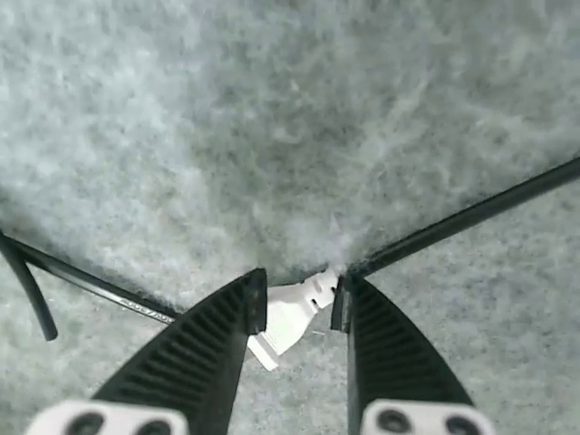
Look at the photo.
Compute the depth of the two-prong plug located at (288, 319) in camera coordinates. Report lengths in inches. Use a full sentence. Answer: The camera is separated from the two-prong plug located at (288, 319) by 5.1 inches.
Compute the depth of point (400, 235) in camera coordinates. Report lengths in inches. Use a full sentence. Answer: The camera is separated from point (400, 235) by 4.8 inches.
Compute the depth of point (382, 74) in camera coordinates. Report lengths in inches. Use a full sentence. Answer: The camera is separated from point (382, 74) by 4.0 inches.
